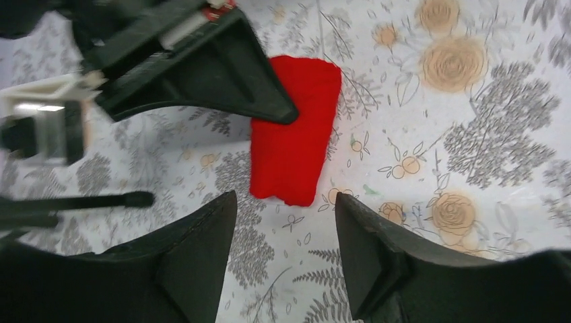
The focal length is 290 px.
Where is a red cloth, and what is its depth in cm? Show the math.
Position in the image: (288, 146)
Edges: (275, 195), (307, 59)
Span in pixels = sqrt((307 - 275)^2 + (195 - 59)^2) = 140 px
Physical span ≈ 10.6 cm
Depth = focal length * physical span / span in pixels = 290 * 10.6 / 140 = 22.0 cm
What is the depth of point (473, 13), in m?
0.204
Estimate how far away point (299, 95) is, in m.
0.217
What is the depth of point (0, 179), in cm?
42.0
